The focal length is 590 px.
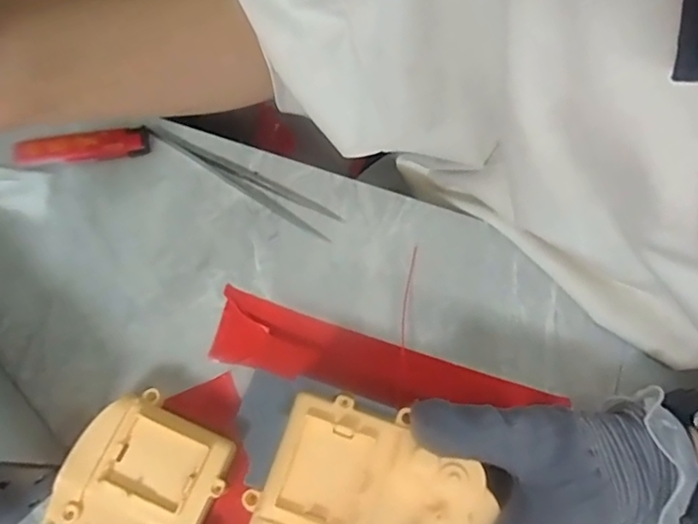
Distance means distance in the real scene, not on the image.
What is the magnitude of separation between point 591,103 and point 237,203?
20.6 centimetres

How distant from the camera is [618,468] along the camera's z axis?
0.26m

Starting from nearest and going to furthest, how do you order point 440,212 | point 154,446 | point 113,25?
point 113,25, point 154,446, point 440,212

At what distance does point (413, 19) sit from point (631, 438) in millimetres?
210

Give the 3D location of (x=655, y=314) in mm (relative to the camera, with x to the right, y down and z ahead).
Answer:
(166, 28, 319)

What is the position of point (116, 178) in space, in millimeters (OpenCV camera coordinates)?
(-142, -51, 357)

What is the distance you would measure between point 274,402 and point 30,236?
0.585 ft

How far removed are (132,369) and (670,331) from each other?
292 mm

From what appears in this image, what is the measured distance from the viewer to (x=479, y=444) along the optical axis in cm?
24.1

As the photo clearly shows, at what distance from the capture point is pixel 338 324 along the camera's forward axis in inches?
12.94

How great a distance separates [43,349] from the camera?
32.2 centimetres

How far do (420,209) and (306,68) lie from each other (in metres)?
0.11

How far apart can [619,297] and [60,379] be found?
309 mm

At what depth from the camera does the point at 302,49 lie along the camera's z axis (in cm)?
29.7

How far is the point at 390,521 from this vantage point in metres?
0.24

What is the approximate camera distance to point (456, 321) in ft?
1.09

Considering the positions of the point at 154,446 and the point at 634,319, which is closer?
the point at 154,446

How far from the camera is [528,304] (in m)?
0.34

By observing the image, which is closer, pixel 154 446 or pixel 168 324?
pixel 154 446

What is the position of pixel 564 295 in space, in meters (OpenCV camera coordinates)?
(0.124, 0.019, 0.338)

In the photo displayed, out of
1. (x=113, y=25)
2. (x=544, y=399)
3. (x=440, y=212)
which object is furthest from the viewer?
(x=440, y=212)

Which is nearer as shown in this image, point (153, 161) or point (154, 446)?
point (154, 446)

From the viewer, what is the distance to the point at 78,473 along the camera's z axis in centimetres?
27.2
